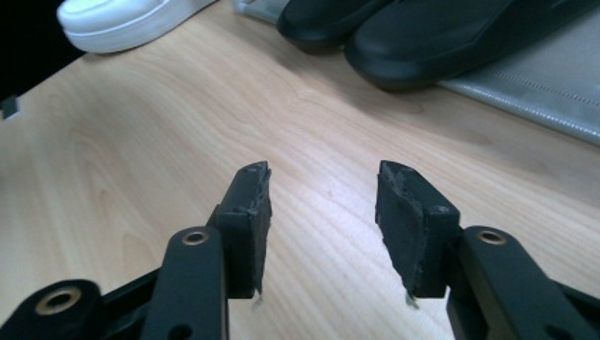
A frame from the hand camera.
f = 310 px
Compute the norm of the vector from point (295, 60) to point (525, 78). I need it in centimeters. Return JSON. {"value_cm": 18.9}
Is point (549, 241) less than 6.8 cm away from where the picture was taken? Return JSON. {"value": false}
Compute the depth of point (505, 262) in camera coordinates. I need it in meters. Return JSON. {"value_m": 0.062}
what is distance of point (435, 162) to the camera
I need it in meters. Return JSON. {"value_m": 0.203}
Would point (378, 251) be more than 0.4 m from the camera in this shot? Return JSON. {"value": false}
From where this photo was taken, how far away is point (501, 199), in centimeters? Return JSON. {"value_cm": 18.0}
